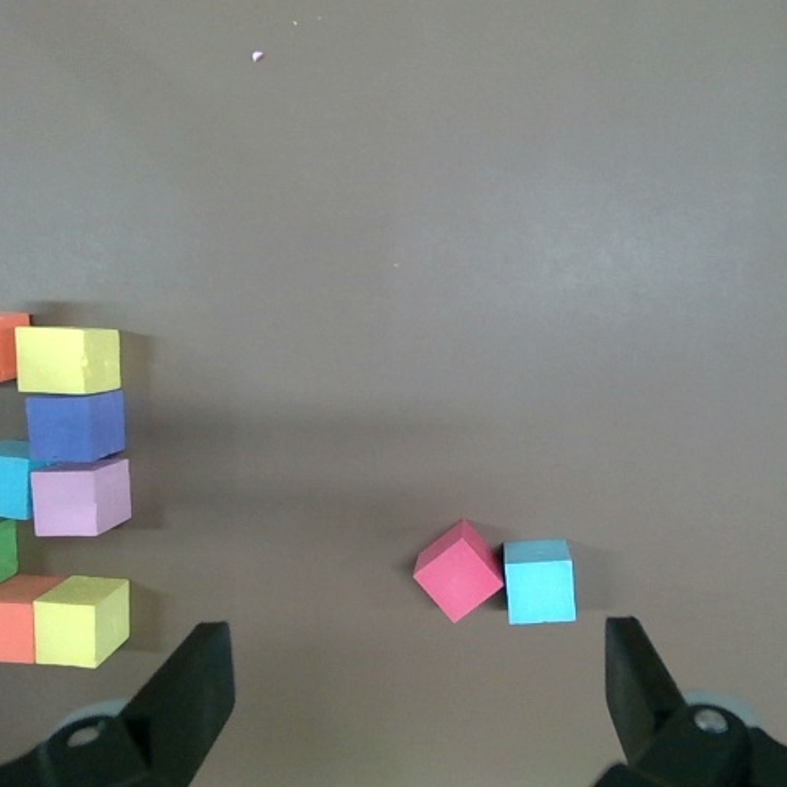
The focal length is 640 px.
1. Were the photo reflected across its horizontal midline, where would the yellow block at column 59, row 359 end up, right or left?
left
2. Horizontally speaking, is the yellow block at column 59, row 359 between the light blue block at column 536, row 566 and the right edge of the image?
no
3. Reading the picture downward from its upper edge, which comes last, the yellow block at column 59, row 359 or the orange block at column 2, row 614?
the orange block
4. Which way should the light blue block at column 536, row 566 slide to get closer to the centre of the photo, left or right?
left
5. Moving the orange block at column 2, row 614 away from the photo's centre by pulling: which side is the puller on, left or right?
left
